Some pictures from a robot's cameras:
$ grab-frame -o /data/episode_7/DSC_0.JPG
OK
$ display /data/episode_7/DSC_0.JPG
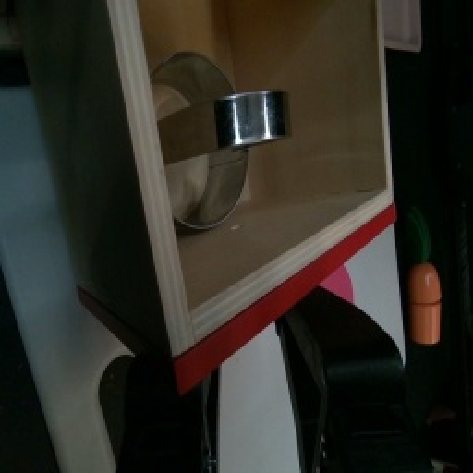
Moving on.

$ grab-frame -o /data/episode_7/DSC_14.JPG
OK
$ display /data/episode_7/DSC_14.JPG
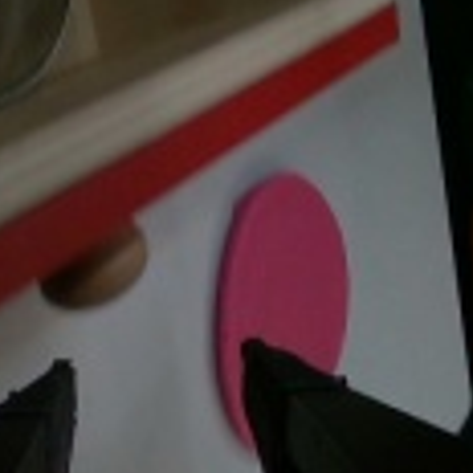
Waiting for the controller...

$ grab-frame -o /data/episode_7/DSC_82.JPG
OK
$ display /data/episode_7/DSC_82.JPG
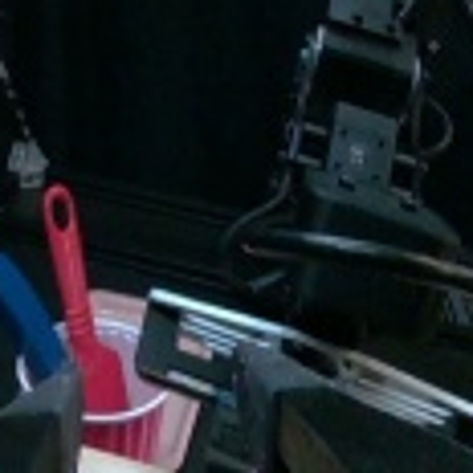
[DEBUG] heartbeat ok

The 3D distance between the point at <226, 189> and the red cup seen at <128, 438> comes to 21.6 inches.
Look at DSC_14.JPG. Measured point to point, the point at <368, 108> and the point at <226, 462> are 5.2 inches apart.
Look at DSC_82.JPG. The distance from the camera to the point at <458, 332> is 26.8 inches.
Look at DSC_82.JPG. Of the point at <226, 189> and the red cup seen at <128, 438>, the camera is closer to the red cup seen at <128, 438>.
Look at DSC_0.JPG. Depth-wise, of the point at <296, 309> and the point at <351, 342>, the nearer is the point at <351, 342>.
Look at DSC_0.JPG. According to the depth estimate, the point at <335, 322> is 3.5 inches from the camera.
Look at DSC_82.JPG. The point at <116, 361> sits 15.4 inches from the camera.
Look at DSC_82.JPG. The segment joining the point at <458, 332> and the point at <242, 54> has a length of 14.1 inches.
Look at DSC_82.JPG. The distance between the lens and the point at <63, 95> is 33.1 inches.
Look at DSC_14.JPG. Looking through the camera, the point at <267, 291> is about 8.6 inches away.
